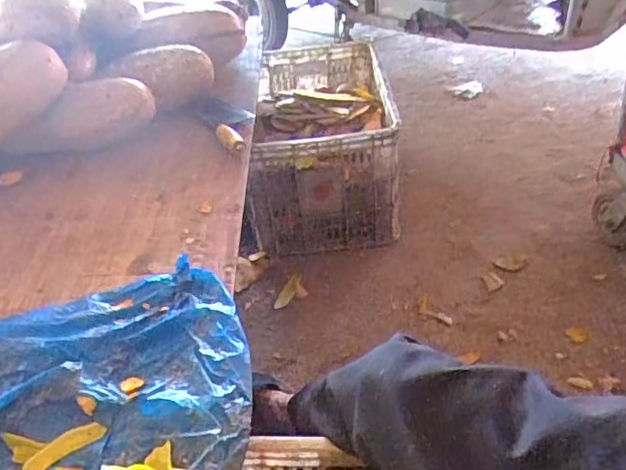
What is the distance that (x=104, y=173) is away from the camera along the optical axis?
3.405ft

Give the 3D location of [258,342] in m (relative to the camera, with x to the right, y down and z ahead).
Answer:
(-0.108, 0.213, 1.161)

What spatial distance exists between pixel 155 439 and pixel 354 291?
69.5cm

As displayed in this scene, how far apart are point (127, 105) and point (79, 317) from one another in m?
0.458

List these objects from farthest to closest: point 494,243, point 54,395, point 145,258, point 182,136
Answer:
point 494,243
point 182,136
point 145,258
point 54,395

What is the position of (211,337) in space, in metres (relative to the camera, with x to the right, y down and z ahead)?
(-0.122, 0.123, 0.703)

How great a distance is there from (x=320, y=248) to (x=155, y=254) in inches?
23.51

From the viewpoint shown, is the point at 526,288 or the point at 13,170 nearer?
the point at 13,170

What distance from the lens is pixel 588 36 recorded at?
5.555ft

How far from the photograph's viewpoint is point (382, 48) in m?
2.009

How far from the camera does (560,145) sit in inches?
65.66

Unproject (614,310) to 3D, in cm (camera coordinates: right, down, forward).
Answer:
(57.8, 14.5, 112.9)

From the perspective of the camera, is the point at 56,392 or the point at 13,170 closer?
the point at 56,392

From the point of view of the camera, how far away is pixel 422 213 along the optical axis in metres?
1.383

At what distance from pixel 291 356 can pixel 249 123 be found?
45.8 centimetres

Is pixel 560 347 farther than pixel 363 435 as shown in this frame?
Yes

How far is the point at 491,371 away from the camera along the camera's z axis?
1.746ft

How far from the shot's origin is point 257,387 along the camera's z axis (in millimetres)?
979

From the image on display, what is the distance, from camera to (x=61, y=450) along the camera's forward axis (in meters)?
0.600

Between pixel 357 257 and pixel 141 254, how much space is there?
2.040 feet

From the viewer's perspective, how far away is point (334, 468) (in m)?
0.670

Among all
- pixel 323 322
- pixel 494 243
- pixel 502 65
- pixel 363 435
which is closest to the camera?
pixel 363 435

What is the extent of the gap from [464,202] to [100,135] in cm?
85.6
